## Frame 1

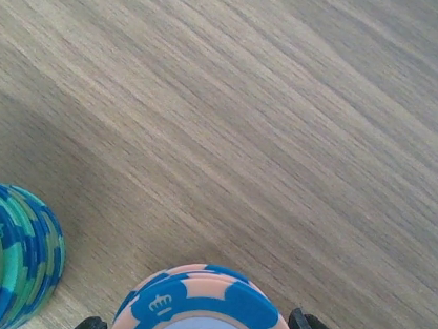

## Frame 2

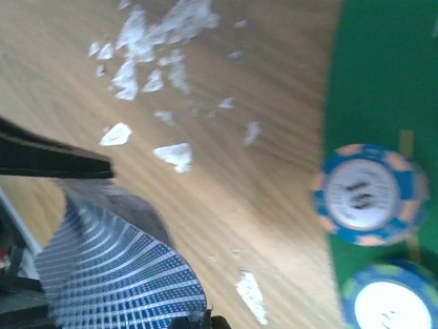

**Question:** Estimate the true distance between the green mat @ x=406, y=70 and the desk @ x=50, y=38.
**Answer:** 30.7 cm.

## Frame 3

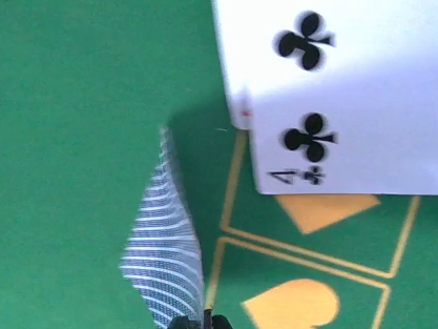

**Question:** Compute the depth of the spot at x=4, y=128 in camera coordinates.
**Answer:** 16.7 cm.

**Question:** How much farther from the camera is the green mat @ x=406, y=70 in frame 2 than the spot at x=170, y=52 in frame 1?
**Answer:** 4.4 cm.

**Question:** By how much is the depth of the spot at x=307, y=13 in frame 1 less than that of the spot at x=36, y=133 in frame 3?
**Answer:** 3.0 cm.

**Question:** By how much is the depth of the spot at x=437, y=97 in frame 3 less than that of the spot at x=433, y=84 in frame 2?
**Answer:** 5.4 cm.

